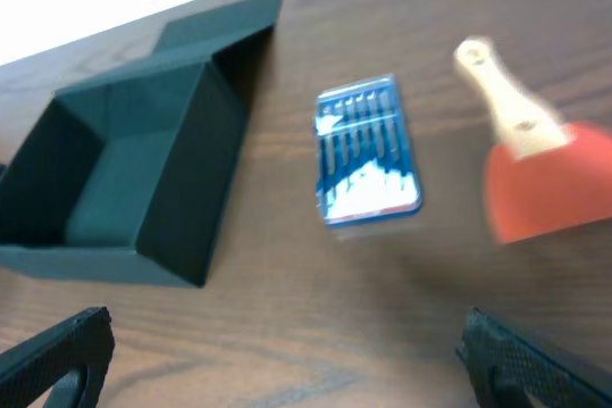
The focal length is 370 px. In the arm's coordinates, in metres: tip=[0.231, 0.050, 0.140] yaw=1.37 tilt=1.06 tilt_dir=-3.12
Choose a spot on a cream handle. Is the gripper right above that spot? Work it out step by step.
Cream handle: at (526, 119)
Where the gripper would land: (378, 400)
Gap right in the image ≈ 0.126 m
Gap up in the image ≈ 0.165 m
Image right, in the arm's axes = (cos(yaw), sin(yaw)) = (cos(1.37), sin(1.37)) = (0.199, 0.980)
Image up, in the arm's axes = (-sin(yaw), cos(yaw)) = (-0.980, 0.199)
Move = gap right · image right + gap up · image up = 0.126 · (0.199, 0.980) + 0.165 · (-0.980, 0.199) = (-0.137, 0.156) m
Target = tip + move = (0.231, 0.050) + (-0.137, 0.156) = (0.094, 0.206) m
Length of the move = √((-0.137)² + 0.156²) = 0.208 m
Lined up (within 0.02 m)? 0.208 ≥ 0.02, so no
